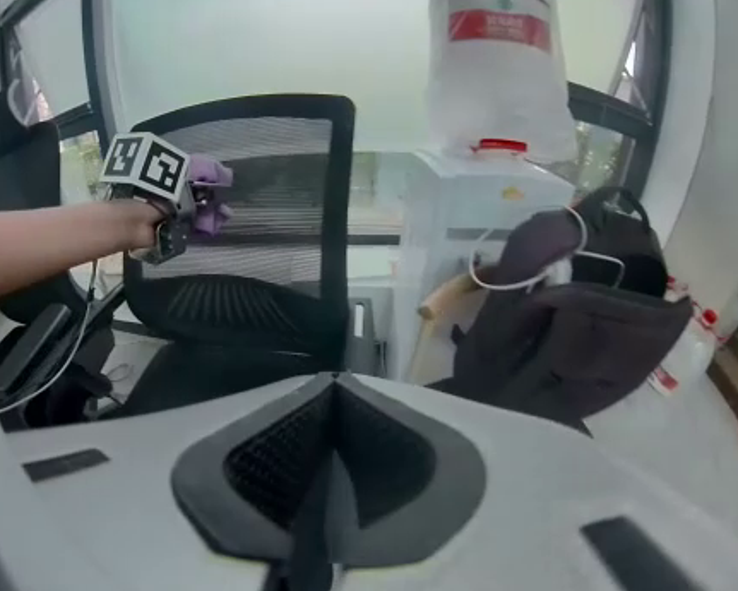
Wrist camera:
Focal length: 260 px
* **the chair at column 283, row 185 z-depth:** 15.2 inches
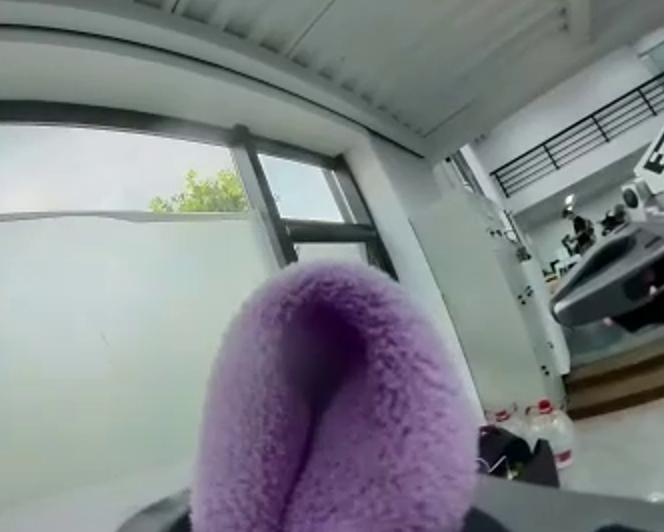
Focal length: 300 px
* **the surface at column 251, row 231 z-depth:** 62.2 inches
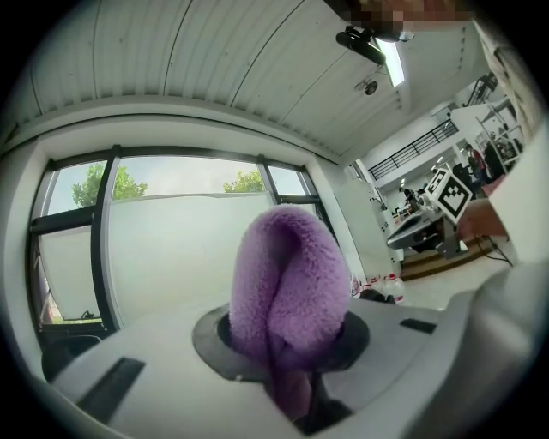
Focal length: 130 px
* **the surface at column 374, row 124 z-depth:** 79.3 inches
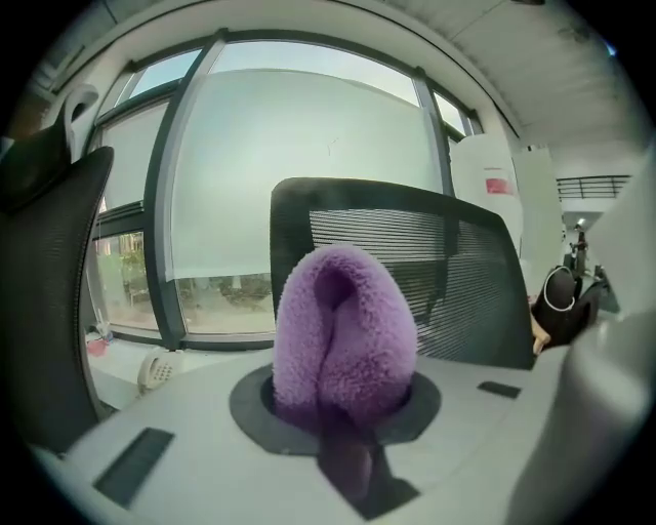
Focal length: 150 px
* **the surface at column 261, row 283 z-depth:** 28.3 inches
